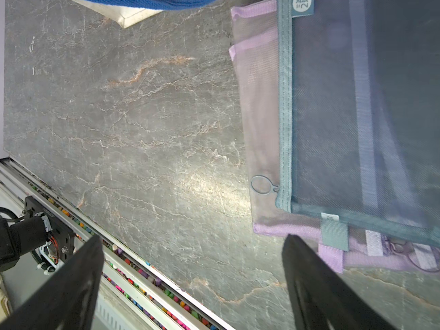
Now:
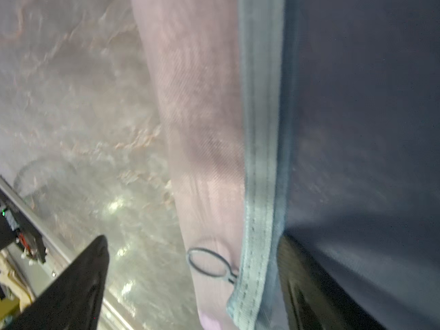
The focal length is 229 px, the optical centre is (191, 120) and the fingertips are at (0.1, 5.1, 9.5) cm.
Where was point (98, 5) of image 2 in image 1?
[193, 72]
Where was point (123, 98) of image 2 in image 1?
[197, 110]
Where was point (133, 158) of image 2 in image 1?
[195, 141]
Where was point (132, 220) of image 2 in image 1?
[185, 182]
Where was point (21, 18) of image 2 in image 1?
[140, 73]
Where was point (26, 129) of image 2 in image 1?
[109, 136]
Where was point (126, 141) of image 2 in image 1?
[193, 132]
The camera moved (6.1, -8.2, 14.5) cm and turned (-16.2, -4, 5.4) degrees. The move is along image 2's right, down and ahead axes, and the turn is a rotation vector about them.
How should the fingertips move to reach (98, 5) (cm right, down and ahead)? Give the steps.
In image 1: (193, 72)
Lens distortion: small
Without the rotation = (193, 72) rotated by (16.2, 4, -5.4) degrees = (202, -3)
Disparity in x = 202 − 98 = 104 px
Pixels from centre = 202 − 191 = 11 px
Depth = (focal length × move right − pixels from centre × move ahead) / disparity = (229 × 6.1 − 11 × 14.5) / 104 = (1396.9 − 159.5) / 104 = 1237.4 / 104 = 11.9 cm
Right of the camera ≈ -4.8 cm
Down from the camera ≈ -5.6 cm
Offset = (right, down, depth) − fingertips = (-4.8, -5.6, 11.9) − (0.1, 5.1, 9.5) = (-4.9, -10.7, 2.4) cm
Between the fingers? no
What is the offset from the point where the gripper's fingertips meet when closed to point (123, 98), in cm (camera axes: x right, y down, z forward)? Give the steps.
In image 1: (197, 110)
Lens distortion: small
Without the rotation = (197, 110) rotated by (16.2, 4, -5.4) degrees = (210, 41)
Disparity in x = 210 − 123 = 87 px
Pixels from centre = 210 − 191 = 19 px
Depth = (focal length × move right − pixels from centre × move ahead) / disparity = (229 × 6.1 − 19 × 14.5) / 87 = (1396.9 − 275.5) / 87 = 1121.4 / 87 = 12.9 cm
Right of the camera = (x − centre x) × depth / focal length = (123 − 191) × 12.9 / 229 = -3.8 cm
Down from the camera = (y − centre y) × depth / focal length = (98 − 120) × 12.9 / 229 = -1.2 cm
Offset = (right, down, depth) − fingertips = (-3.8, -1.2, 12.9) − (0.1, 5.1, 9.5) = (-3.9, -6.3, 3.4) cm
Between the fingers? no
